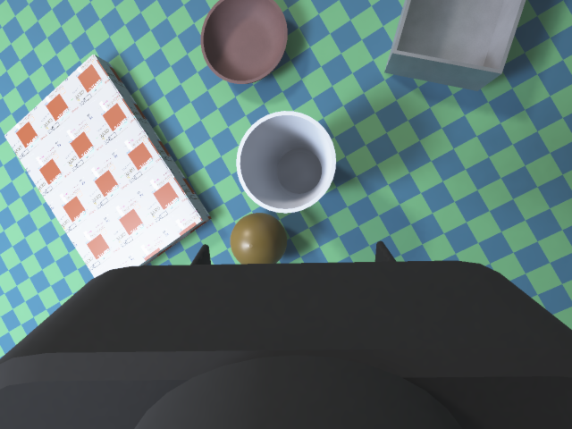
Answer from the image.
The nearer to the camera, of the ball near column 258, row 239 and the book near column 105, row 172, is the ball.
The surface at column 35, row 303 and the bowl near column 244, row 39 differ in depth, and the closer of them is the bowl near column 244, row 39.
Looking through the camera, the cup near column 286, row 162 is about 31 centimeters away.
